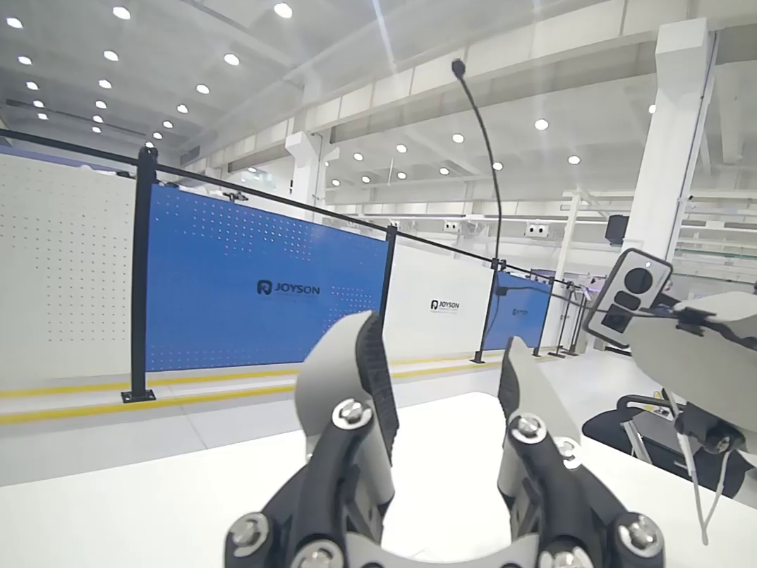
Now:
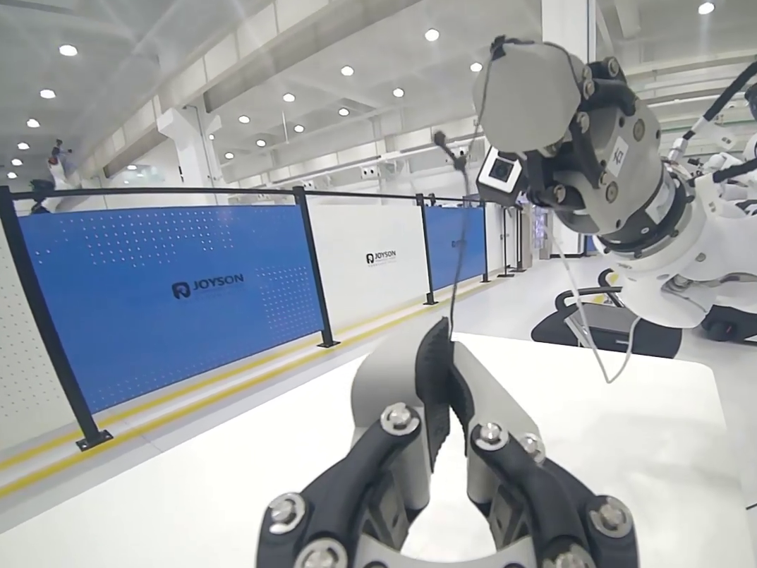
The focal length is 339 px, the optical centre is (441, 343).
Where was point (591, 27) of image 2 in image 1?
[694, 149]
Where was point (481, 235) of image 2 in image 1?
[543, 310]
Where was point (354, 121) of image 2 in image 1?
[451, 180]
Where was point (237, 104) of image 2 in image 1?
[357, 142]
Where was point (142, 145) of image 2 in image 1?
[266, 154]
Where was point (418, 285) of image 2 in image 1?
[470, 341]
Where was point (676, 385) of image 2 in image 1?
[751, 535]
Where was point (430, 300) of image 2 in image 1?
[478, 359]
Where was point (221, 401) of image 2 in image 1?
[260, 396]
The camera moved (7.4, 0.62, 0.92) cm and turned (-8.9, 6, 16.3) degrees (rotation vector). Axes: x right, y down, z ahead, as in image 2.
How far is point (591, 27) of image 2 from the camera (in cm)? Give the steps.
In image 1: (694, 149)
Lens distortion: too large to triangulate
Depth by eye: about 370.4 cm
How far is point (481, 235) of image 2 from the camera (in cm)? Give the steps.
In image 1: (543, 310)
Lens distortion: small
Corrected for the turn = (543, 310) rotated by (8.9, -6, -16.3) degrees = (488, 235)
Shift in x = 488 - 481 = 7 px, too small to triangulate
Depth by eye: about 430.0 cm
